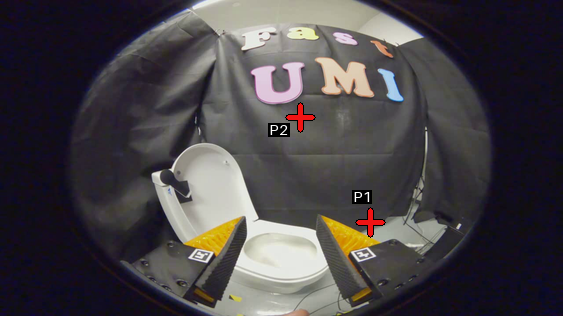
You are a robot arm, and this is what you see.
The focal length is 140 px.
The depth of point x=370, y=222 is 30.3 inches.
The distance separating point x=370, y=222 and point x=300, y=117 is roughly 34.8 inches.
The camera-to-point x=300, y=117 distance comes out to 27.5 inches.
